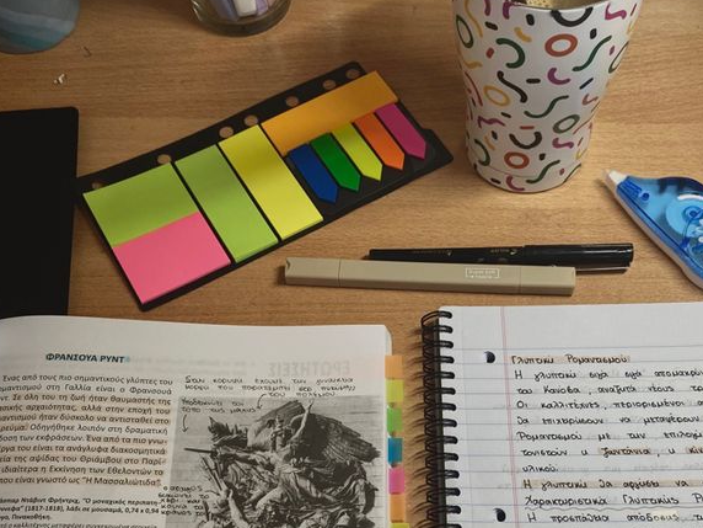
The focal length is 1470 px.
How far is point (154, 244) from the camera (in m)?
0.680
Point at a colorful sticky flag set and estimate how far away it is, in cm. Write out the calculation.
Pixel: (256, 181)
Endpoints: (105, 240), (411, 115)
Size in the image = √((411 − 105)² + (240 − 115)²) = 331 px
True size ≈ 15.7 cm
Distance from the camera = focal length × true size ÷ size in the image = 1470 × 15.7 ÷ 331 = 69.7 cm
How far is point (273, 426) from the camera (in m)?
0.636
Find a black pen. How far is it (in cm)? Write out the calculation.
Pixel: (522, 255)
Endpoints: (368, 252), (633, 255)
Size in the image = √((633 − 368)² + (255 − 252)²) = 265 px
True size ≈ 12.1 cm
Distance from the camera = focal length × true size ÷ size in the image = 1470 × 12.1 ÷ 265 = 67.1 cm
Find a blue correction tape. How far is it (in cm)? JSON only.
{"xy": [701, 230], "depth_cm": 67.5}
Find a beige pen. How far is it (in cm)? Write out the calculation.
Pixel: (428, 276)
Endpoints: (285, 271), (573, 281)
Size in the image = √((573 − 285)² + (281 − 271)²) = 288 px
True size ≈ 13.1 cm
Distance from the camera = focal length × true size ÷ size in the image = 1470 × 13.1 ÷ 288 = 66.9 cm
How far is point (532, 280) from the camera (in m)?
0.667
